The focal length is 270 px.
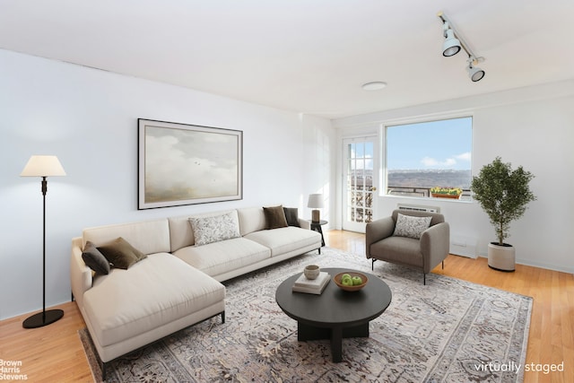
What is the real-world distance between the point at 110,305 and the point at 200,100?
2.83m

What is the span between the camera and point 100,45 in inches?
96.4

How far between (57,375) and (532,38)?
451 centimetres

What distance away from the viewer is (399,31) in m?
2.22

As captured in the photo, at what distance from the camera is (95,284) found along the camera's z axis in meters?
2.31

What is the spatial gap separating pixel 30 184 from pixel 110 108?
110 centimetres

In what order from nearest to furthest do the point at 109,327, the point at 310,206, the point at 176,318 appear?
the point at 109,327
the point at 176,318
the point at 310,206

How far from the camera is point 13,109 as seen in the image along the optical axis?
100 inches

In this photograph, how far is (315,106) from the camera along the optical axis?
477 centimetres

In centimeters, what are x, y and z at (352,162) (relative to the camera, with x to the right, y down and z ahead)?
(146, -64, 612)

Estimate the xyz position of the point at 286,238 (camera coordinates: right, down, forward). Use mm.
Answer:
(-6, 669, 3922)

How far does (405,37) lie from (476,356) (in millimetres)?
2586

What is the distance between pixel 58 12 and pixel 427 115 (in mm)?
4954

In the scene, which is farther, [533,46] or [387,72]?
[387,72]

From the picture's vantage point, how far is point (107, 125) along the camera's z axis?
10.1 ft

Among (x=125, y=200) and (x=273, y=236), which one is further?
(x=273, y=236)

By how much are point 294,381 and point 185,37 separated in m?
2.76

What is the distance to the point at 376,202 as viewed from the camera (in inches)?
222

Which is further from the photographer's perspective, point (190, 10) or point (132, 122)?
point (132, 122)

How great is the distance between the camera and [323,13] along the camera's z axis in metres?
1.96

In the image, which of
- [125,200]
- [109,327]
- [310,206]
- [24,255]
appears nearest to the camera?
[109,327]

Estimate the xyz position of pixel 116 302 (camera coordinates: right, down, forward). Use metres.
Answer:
(-1.25, 0.81, 2.00)

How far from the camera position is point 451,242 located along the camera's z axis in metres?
4.48
